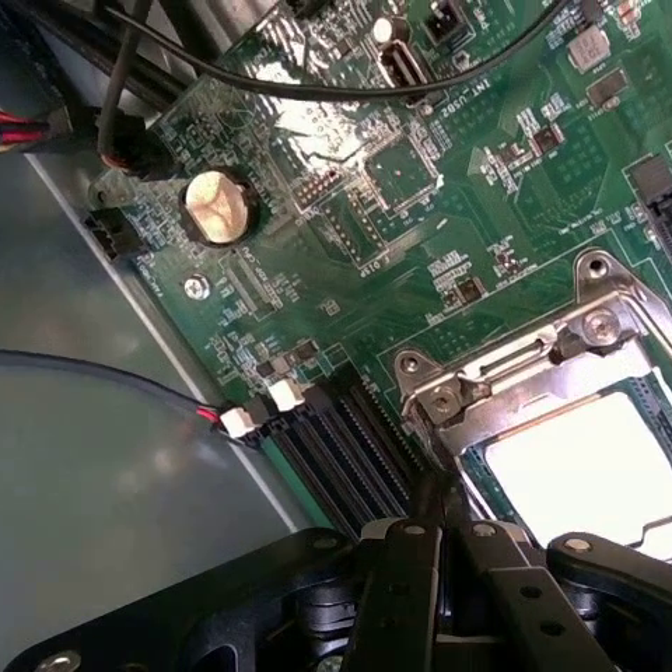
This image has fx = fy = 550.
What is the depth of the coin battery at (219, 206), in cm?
14.7
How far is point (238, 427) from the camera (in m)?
0.16
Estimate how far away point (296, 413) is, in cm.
16.0
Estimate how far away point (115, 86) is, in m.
0.13
